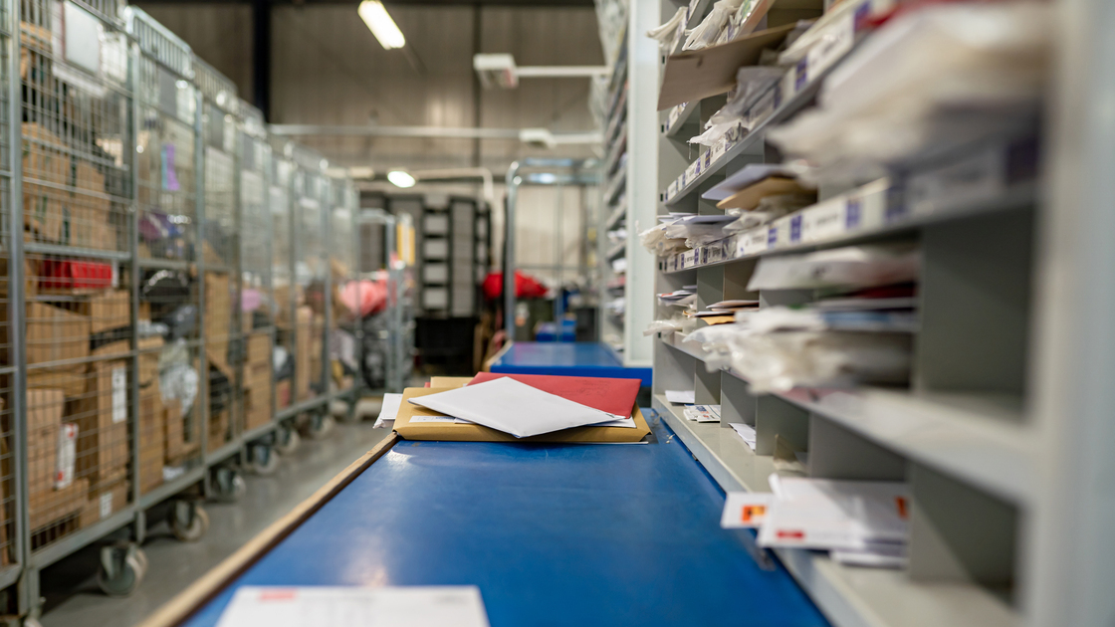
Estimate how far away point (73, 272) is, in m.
1.98
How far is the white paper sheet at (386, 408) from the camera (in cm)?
130.0
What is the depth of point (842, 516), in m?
0.63
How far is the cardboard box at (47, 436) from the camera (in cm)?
187.3
